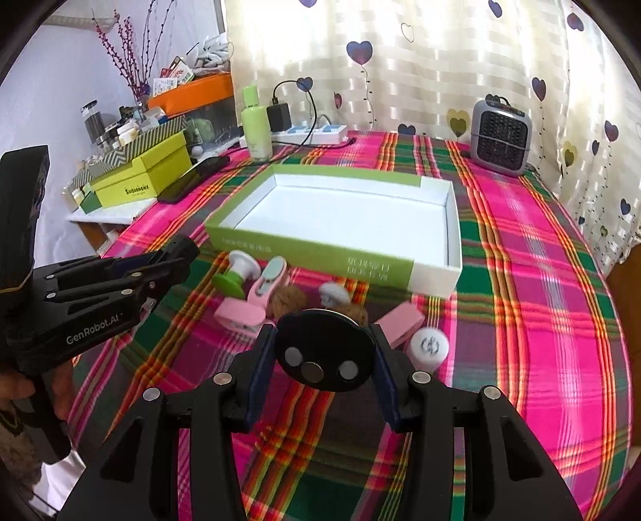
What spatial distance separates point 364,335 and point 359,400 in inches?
2.73

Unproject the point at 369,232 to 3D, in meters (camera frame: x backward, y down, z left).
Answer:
(-0.247, -0.038, -0.052)

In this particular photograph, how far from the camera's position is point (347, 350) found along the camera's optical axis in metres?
0.099

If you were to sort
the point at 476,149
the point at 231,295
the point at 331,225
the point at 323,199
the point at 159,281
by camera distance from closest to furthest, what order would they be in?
the point at 159,281
the point at 231,295
the point at 331,225
the point at 323,199
the point at 476,149

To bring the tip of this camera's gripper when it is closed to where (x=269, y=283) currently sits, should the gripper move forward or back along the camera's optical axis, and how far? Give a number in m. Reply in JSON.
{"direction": "forward", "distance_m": 0.064}

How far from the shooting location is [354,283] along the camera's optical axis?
0.203 m

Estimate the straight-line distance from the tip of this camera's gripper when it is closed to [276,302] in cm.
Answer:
6.0

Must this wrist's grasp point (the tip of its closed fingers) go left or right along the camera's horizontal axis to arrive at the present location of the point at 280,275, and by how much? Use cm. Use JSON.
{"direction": "left", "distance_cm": 3.2}

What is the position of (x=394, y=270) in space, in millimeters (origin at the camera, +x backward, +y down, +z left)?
(-181, 1, -57)

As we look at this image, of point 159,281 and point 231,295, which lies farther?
point 231,295

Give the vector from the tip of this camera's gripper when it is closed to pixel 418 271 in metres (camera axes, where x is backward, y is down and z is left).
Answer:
(-0.043, -0.035, -0.072)

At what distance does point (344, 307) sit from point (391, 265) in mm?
50

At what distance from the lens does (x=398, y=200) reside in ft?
0.927

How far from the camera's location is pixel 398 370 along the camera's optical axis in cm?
8.1

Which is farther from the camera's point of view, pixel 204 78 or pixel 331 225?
pixel 204 78

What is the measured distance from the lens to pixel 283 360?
0.109m

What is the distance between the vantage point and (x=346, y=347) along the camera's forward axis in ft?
0.325

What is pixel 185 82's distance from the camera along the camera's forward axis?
1.384ft

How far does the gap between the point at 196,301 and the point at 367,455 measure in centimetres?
19.0

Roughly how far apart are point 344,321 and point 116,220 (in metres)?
0.573

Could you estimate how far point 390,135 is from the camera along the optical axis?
0.488m

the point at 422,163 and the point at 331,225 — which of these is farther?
the point at 422,163

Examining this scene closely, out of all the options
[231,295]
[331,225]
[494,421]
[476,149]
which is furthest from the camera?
[476,149]

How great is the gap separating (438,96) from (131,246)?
0.697 meters

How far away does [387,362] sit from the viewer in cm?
8.6

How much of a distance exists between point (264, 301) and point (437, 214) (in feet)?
0.695

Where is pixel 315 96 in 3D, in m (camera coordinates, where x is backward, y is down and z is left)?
(-0.541, -0.460, 0.007)
